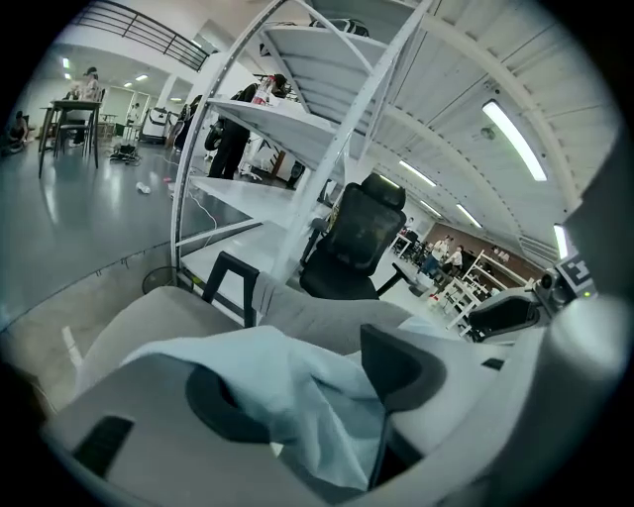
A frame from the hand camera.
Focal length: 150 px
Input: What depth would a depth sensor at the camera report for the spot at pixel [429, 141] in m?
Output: ~2.10 metres
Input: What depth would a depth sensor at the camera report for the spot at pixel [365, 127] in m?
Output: ~0.92 metres
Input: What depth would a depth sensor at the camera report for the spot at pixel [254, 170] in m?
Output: ~3.52 metres
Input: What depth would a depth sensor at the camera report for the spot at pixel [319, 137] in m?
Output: ~0.43 metres
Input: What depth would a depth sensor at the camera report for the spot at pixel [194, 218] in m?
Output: ~0.94 metres
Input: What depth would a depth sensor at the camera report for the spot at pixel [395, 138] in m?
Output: ~2.97 metres
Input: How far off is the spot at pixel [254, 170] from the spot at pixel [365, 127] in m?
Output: ~3.48 metres
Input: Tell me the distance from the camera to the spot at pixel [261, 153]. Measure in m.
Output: ~3.06 metres
